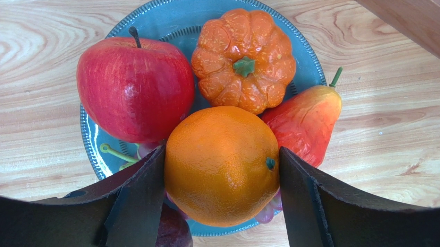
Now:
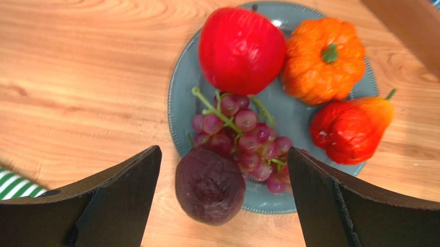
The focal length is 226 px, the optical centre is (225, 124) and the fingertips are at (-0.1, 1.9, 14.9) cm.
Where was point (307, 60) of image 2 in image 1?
[219, 80]
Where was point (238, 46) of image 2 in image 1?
[117, 104]
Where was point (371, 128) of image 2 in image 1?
[311, 140]
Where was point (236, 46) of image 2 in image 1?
[115, 105]
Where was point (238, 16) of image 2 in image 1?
[104, 68]
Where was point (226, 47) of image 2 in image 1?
[105, 110]
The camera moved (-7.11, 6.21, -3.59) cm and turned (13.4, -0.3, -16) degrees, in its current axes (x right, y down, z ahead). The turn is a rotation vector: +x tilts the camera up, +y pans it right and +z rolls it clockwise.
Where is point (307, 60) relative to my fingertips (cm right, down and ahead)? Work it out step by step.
Match in image 1: (219, 80)
Lens distortion: small
Corrected for the turn = (219, 80) rotated by (-13.4, 0.3, 16) degrees = (225, 133)
Parallax in x = 225 - 307 = -82 px
Pixels from centre = 225 - 225 = 0 px
Depth = (focal length · move right - pixels from centre · move ahead) / parallax = (226 · (-7.11) - 0 · (-3.59)) / (-82) = (-1606.86 - 0) / (-82) = -1606.86 / (-82) = 19.6 cm
Right of the camera = (x - centre x) · depth / focal length = (307 - 225) · 19.6 / 226 = 7.1 cm
Down from the camera = (y - centre y) · depth / focal length = (60 - 124) · 19.6 / 226 = -5.6 cm
From the fingertips = (right, down, depth) - fingertips = (7.1, -5.6, 19.6) - (-0.1, 1.9, 14.9) = (7.2, -7.5, 4.7) cm
Would the fingertips close on that exact spot? no
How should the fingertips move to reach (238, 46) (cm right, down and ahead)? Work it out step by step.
Match in image 1: (117, 104)
Lens distortion: small
Corrected for the turn = (117, 104) rotated by (-13.4, 0.3, 16) degrees = (122, 128)
Parallax in x = 122 - 238 = -116 px
Pixels from centre = 122 - 225 = -103 px
Depth = (focal length · move right - pixels from centre · move ahead) / parallax = (226 · (-7.11) - (-103) · (-3.59)) / (-116) = (-1606.86 - 369.77) / (-116) = -1976.63 / (-116) = 17.0 cm
Right of the camera = (x - centre x) · depth / focal length = (238 - 225) · 17.0 / 226 = 1.0 cm
Down from the camera = (y - centre y) · depth / focal length = (46 - 124) · 17.0 / 226 = -5.9 cm
From the fingertips = (right, down, depth) - fingertips = (1.0, -5.9, 17.0) - (-0.1, 1.9, 14.9) = (1.1, -7.8, 2.1) cm
Would the fingertips close on that exact spot? no
